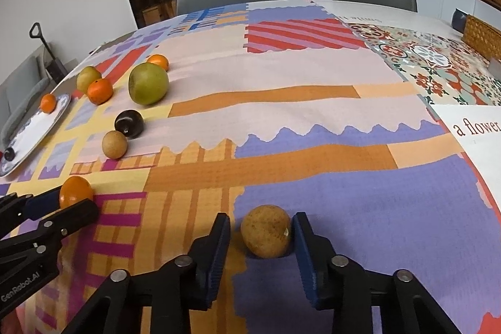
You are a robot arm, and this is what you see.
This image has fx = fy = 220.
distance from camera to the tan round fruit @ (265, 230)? Approximately 0.105 m.
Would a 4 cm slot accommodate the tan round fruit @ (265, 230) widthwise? Yes.
